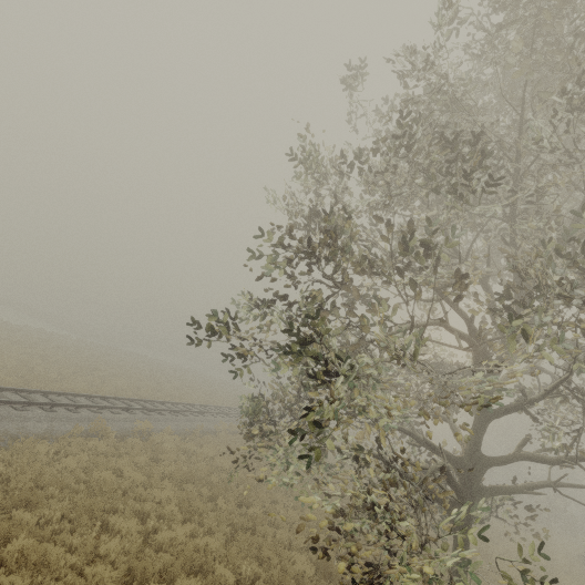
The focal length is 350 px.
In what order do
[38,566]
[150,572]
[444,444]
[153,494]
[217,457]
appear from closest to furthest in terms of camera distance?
[38,566]
[150,572]
[153,494]
[444,444]
[217,457]

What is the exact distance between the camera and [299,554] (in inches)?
374

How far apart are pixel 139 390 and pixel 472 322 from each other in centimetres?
2309

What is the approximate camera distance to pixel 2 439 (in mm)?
10450

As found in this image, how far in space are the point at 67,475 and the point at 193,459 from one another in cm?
554

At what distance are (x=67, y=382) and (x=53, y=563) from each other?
15816 mm

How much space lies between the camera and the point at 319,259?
6.32 meters

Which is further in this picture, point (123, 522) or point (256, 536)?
point (256, 536)

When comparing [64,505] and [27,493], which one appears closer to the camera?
[27,493]

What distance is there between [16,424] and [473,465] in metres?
14.1

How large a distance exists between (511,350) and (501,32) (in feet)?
21.8

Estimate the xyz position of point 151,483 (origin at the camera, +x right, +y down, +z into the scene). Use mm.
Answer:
(-4523, 6169, 11211)

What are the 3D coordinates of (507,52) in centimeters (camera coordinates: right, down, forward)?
(497, -549, 831)

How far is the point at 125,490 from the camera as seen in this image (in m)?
10.4

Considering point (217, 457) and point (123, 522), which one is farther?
point (217, 457)

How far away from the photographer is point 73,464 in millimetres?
10131

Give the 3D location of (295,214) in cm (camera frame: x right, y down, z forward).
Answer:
(8, -185, 858)

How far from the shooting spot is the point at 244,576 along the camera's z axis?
26.8ft

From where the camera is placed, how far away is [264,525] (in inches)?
419

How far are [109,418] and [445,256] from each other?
1540cm

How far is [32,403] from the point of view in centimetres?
1313

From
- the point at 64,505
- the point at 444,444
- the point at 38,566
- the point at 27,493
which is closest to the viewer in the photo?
the point at 38,566
